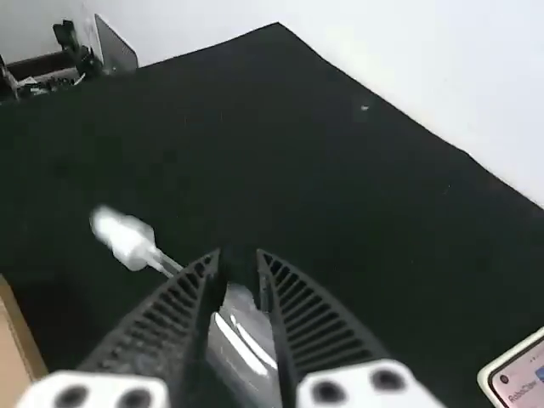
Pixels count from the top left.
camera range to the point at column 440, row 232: 30 centimetres
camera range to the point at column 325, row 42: 45 centimetres
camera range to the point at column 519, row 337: 25 centimetres
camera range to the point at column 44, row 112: 36 centimetres
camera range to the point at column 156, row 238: 29 centimetres
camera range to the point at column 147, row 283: 26 centimetres
